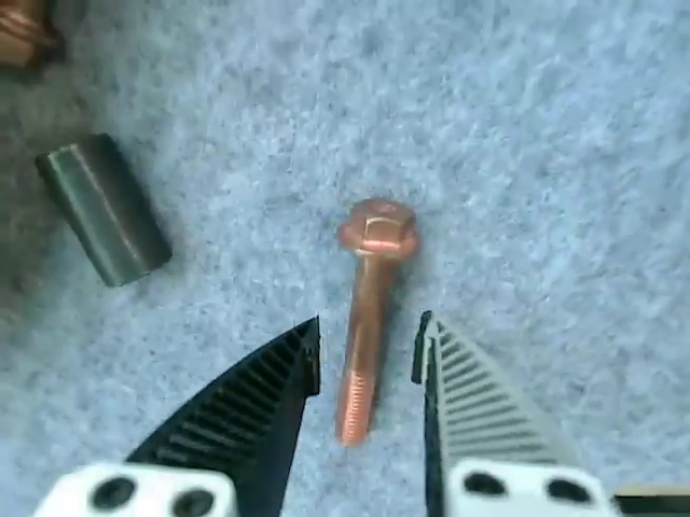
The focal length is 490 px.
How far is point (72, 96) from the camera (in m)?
0.113
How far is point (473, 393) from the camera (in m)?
0.094
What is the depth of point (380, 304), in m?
0.126
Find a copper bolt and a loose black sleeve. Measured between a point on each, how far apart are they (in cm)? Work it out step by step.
Copper bolt: pixel (372, 302), depth ~ 12.5 cm
Loose black sleeve: pixel (104, 210), depth ~ 11.2 cm
Gap in the image plane ~ 6.6 cm
Depth gap = 12.5 - 11.2 = 1.3 cm
Distance = sqrt(gap in the image plane**2 + depth gap**2) = sqrt(6.6**2 + 1.3**2) = 6.7 cm
